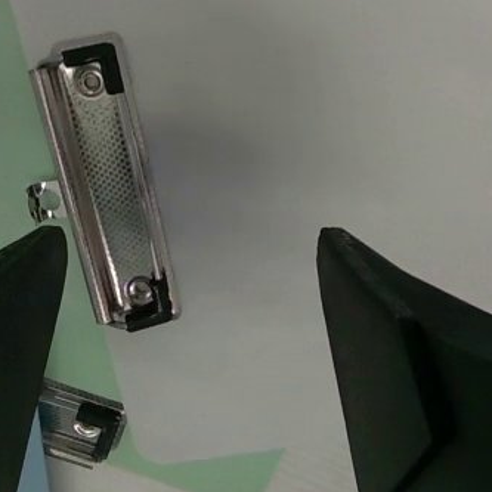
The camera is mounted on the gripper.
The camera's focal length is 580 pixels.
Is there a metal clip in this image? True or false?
true
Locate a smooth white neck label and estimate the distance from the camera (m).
can't see any smooth white neck label
